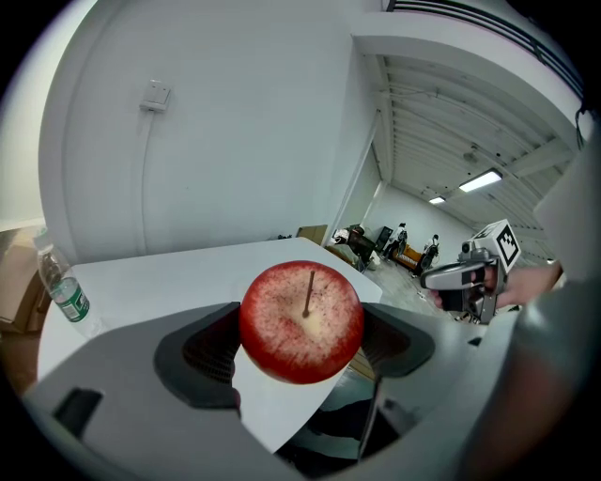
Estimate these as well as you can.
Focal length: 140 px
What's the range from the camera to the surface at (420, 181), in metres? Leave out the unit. 3.625
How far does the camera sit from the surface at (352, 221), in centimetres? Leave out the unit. 385.4
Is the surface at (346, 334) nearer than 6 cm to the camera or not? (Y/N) N.
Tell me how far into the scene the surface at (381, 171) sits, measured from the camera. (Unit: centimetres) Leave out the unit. 406.0
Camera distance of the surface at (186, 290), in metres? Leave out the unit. 0.305
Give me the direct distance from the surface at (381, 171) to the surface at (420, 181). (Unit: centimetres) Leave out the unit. 133.6
